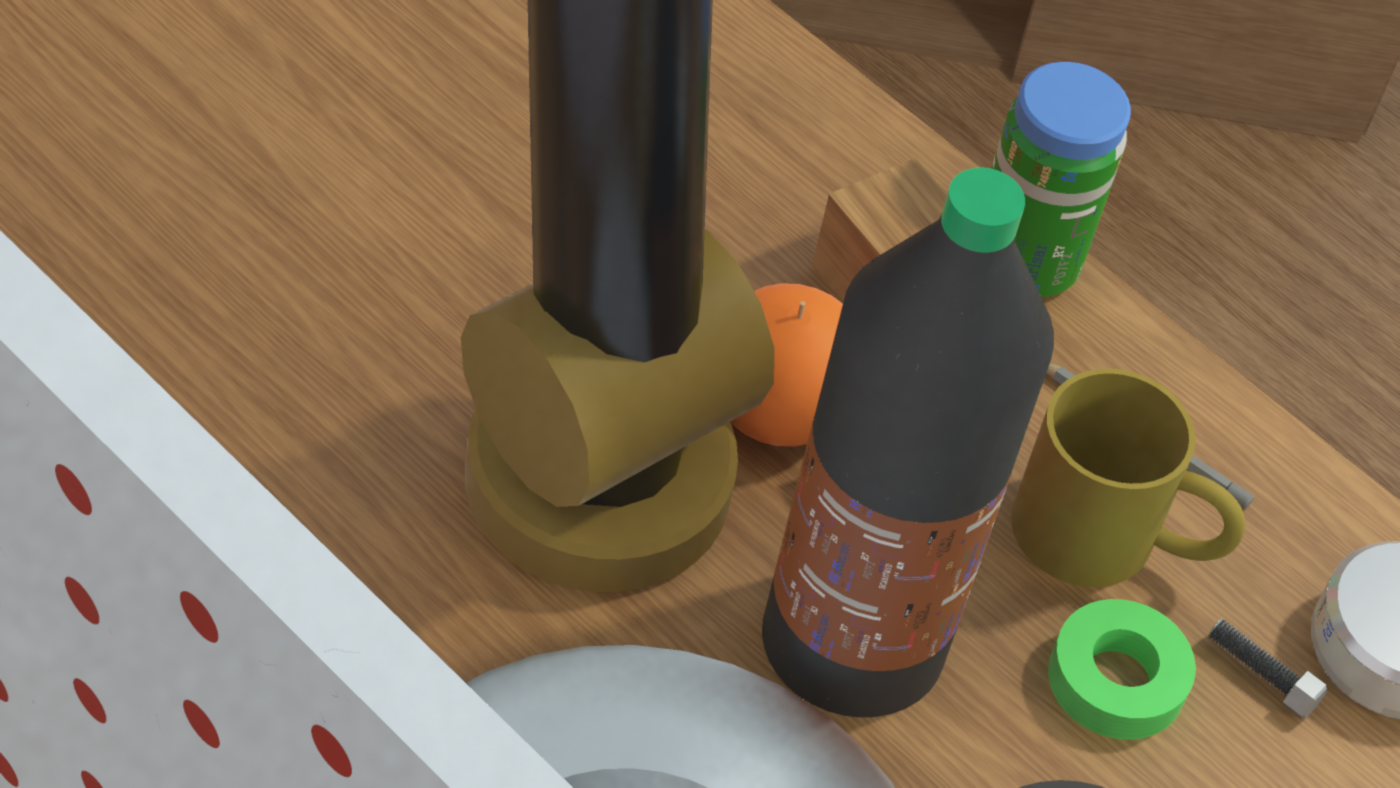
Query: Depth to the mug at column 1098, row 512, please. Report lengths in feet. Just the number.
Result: 4
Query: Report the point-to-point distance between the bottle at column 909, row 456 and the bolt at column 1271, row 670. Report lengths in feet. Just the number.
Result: 1
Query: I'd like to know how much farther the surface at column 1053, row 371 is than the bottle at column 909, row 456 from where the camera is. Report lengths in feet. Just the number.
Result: 1
